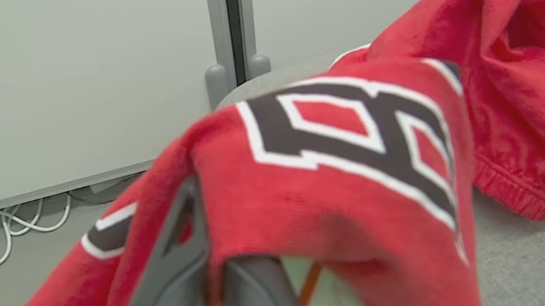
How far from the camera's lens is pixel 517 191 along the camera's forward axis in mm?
250

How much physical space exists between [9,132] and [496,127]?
73.7 cm

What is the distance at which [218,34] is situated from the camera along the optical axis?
29.91 inches

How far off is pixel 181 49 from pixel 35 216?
0.45m

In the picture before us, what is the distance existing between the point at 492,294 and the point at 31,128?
0.73 m

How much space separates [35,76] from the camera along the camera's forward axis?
26.85 inches

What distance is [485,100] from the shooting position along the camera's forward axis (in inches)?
10.31

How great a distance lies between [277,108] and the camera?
0.09 meters

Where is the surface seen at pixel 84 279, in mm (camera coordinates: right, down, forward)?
(-44, 30, 98)

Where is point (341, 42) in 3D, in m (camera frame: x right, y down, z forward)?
(0.126, -0.208, 0.851)

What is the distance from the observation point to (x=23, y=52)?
655 millimetres

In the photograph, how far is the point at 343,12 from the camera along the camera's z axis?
818 millimetres

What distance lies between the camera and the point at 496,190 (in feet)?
0.84

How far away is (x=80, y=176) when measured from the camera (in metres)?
0.81

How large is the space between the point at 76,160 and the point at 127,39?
254mm

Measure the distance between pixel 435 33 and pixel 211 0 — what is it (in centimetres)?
51.1

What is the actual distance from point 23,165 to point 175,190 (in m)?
0.80

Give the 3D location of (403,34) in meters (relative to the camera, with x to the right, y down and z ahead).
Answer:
(0.083, -0.076, 0.298)
